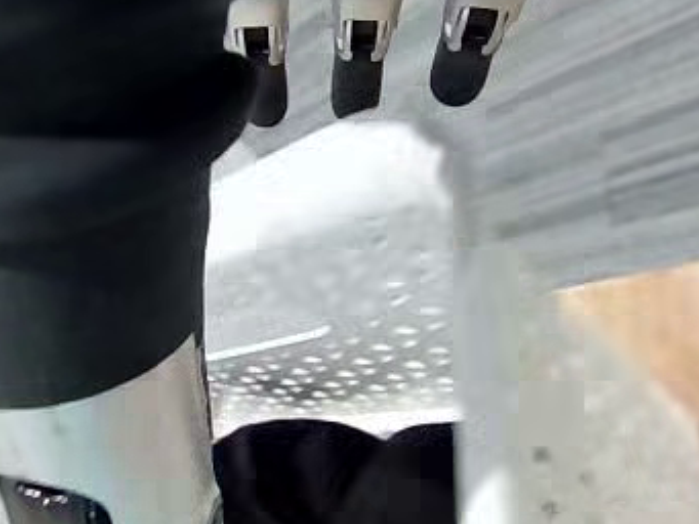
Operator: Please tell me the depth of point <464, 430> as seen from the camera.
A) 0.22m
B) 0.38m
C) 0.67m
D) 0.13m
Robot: D
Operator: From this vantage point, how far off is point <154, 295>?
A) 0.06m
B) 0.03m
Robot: A
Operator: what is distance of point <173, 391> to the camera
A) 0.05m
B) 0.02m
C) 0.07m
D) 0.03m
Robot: C
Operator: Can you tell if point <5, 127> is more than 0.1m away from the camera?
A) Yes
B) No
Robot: B
